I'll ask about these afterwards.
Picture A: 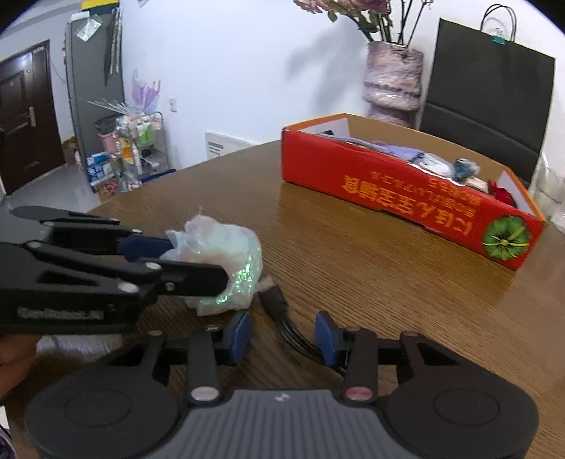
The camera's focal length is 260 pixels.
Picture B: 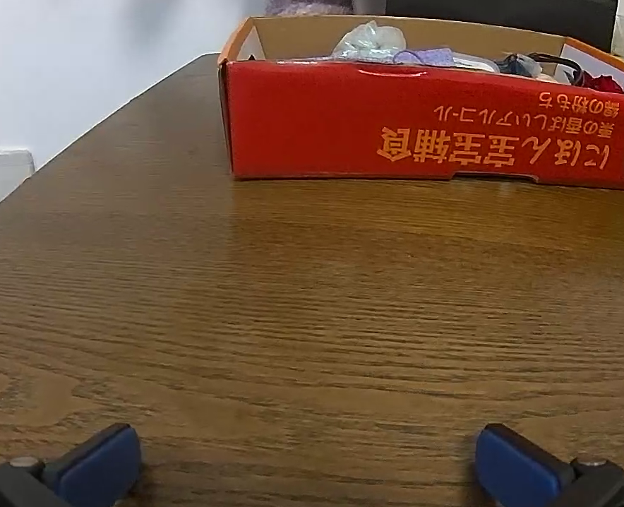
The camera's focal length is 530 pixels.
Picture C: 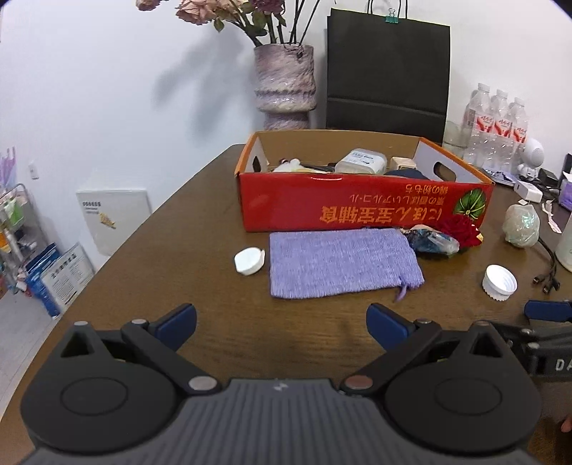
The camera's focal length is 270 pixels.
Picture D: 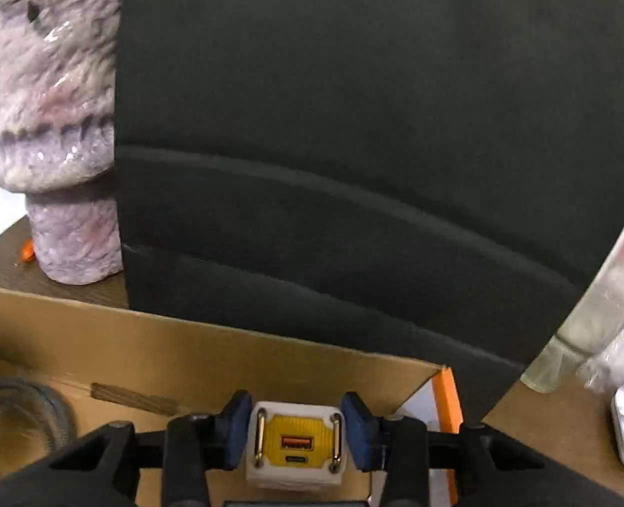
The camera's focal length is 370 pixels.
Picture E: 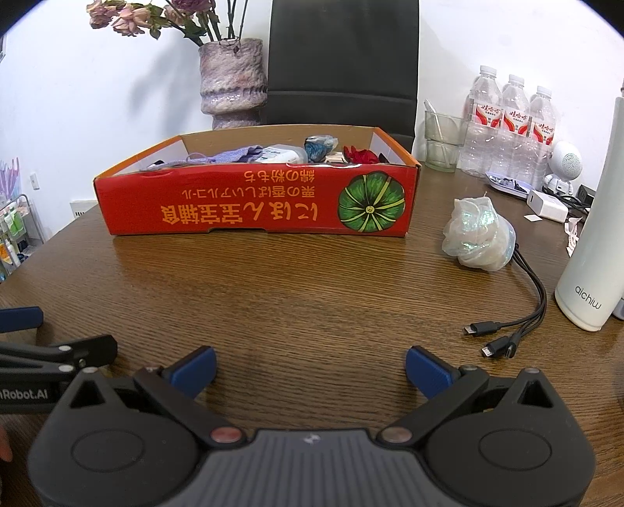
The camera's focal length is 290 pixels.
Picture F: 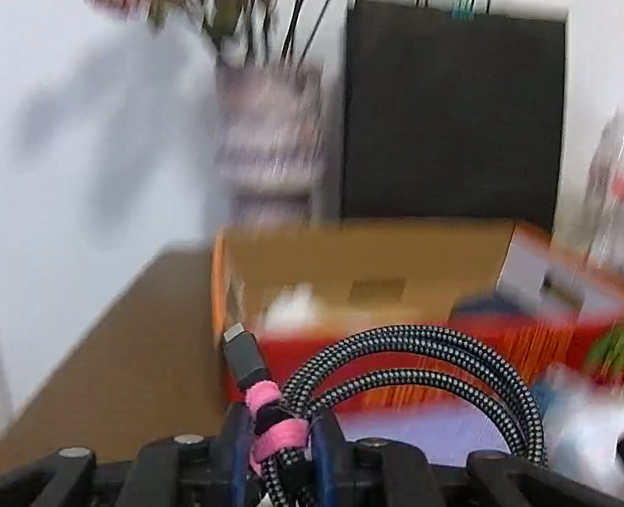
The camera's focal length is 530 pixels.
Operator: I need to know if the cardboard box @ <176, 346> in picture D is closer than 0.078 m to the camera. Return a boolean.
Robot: false
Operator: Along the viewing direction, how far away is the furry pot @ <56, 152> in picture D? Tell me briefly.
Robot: 0.186 m from the camera.
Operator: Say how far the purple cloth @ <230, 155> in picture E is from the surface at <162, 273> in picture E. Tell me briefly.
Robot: Around 0.158 m, point to point.
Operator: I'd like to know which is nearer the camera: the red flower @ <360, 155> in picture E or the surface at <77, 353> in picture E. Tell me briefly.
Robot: The surface at <77, 353> in picture E is nearer the lens.
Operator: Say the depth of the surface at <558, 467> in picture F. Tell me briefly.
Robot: That's 0.261 m.
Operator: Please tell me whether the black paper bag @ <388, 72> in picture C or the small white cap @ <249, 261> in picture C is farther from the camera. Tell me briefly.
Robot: The black paper bag is further.
